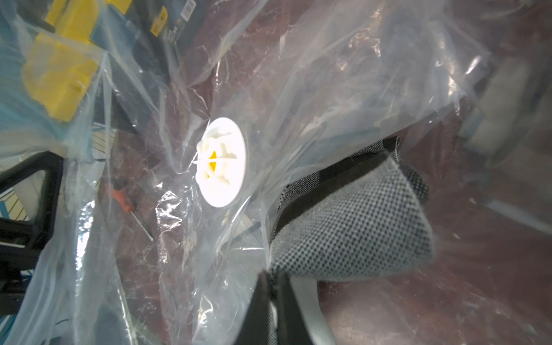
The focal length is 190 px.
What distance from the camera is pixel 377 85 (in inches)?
10.71

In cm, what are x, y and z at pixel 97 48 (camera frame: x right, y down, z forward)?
(-30.6, -19.9, 34.1)

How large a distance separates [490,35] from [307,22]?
0.794ft

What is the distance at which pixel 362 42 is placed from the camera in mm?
290

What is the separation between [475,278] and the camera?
0.659 feet

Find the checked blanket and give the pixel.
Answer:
[352,223]

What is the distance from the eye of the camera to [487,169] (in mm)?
211

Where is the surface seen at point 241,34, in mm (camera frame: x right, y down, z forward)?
(-61, -261, 399)

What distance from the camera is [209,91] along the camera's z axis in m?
0.410

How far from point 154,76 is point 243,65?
0.217 metres

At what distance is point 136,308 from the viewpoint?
0.391 m

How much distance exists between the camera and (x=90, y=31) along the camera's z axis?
0.328 meters

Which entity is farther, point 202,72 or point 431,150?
point 202,72

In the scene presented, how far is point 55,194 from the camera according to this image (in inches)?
6.92

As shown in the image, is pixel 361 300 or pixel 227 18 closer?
pixel 361 300

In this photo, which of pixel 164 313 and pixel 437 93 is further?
pixel 164 313

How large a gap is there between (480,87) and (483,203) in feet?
0.411

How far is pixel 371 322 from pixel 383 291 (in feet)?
0.123
